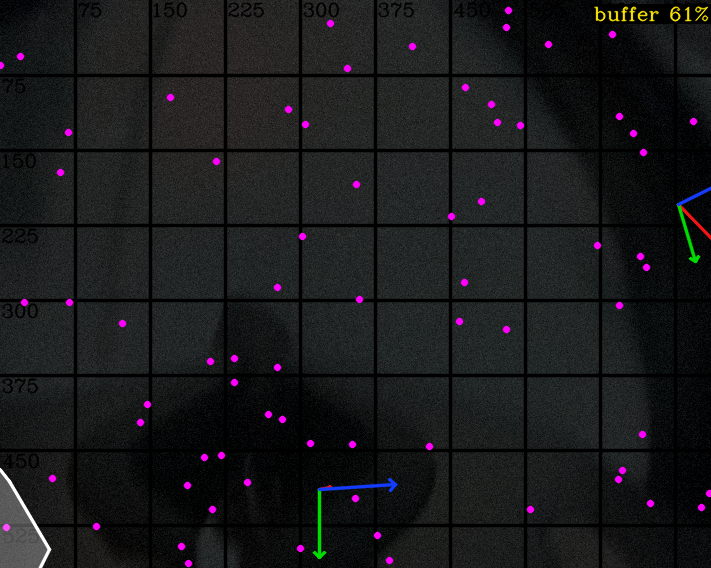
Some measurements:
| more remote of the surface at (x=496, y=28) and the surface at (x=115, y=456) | The surface at (x=496, y=28) |
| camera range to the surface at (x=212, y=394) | 8.0 cm |
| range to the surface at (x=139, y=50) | 19.1 cm |
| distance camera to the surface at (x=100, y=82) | 17.6 cm |
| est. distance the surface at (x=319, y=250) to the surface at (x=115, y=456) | 15.4 cm |
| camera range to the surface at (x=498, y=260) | 20.8 cm |
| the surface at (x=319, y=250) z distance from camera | 18.7 cm |
